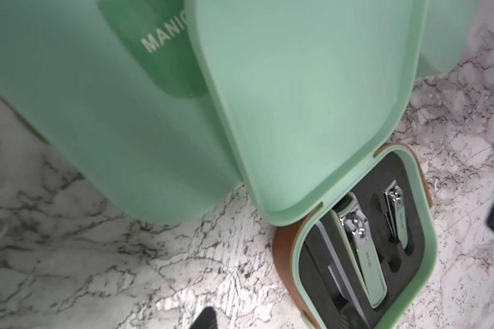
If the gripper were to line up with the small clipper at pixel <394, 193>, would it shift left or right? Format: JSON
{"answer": "right"}

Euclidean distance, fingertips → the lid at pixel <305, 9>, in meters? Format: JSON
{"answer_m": 0.098}

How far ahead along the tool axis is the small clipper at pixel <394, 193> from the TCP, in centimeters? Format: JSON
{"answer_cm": 7.8}

